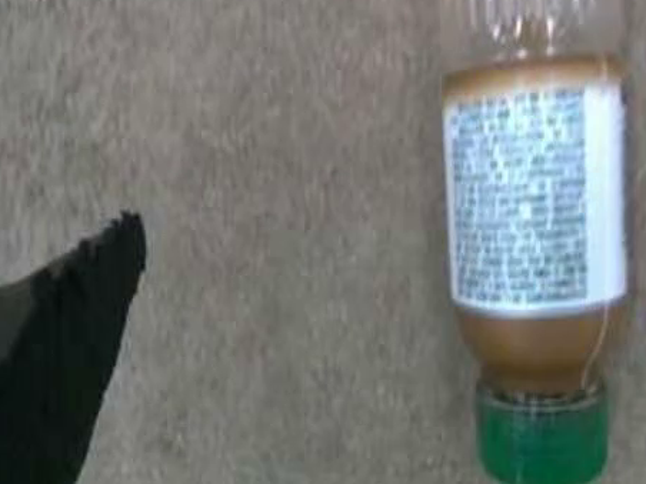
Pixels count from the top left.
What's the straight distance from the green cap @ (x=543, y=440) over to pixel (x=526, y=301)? about 34 millimetres
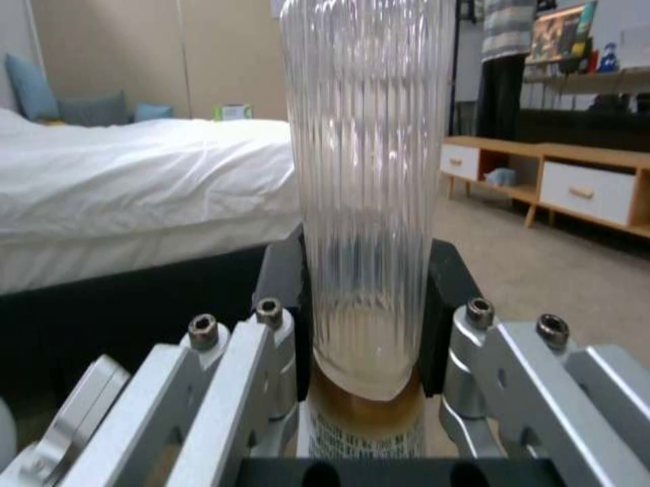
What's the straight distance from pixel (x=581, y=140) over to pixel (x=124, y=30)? about 4164 millimetres
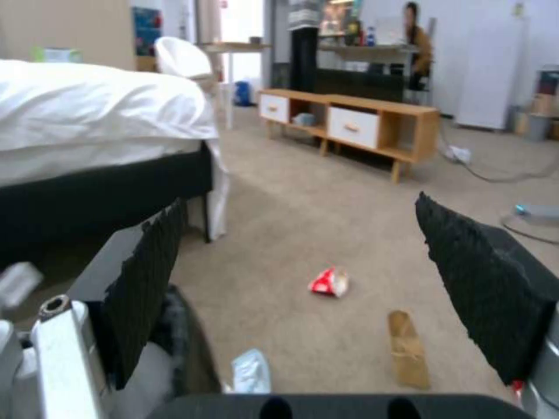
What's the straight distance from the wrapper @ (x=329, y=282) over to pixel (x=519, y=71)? about 4277 millimetres
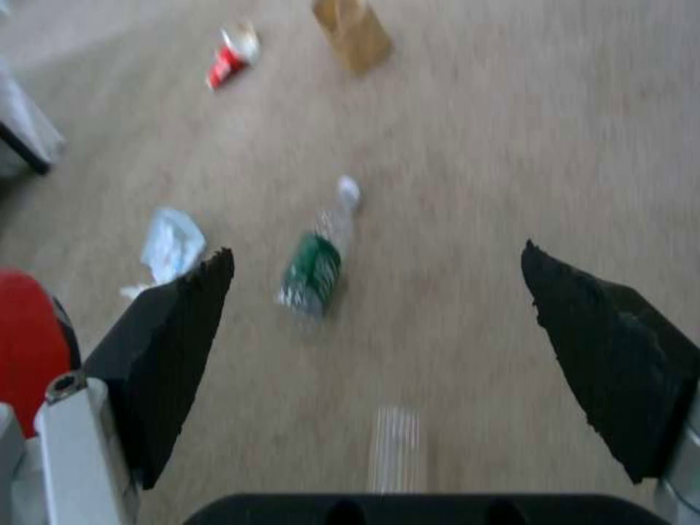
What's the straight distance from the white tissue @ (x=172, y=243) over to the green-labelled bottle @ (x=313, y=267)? about 306 millimetres
